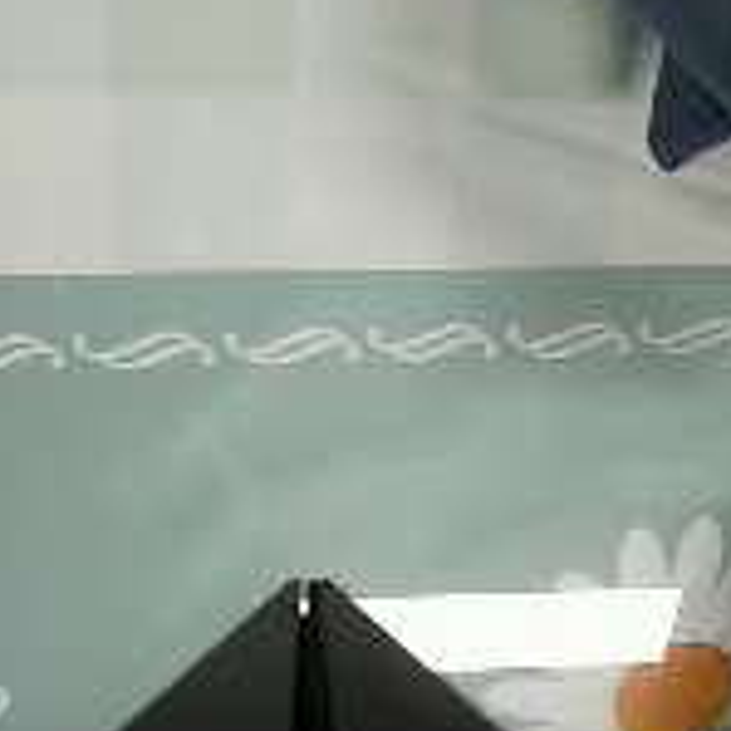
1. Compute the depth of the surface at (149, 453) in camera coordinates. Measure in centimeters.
28.7 centimeters.
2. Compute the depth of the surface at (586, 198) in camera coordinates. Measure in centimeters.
28.7 centimeters.
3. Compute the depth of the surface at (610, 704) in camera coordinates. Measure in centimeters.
35.6 centimeters.
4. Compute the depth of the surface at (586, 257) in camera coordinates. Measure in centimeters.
29.4 centimeters.
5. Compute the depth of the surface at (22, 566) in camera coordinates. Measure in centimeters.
29.1 centimeters.
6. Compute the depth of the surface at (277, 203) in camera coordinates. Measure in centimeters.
26.9 centimeters.
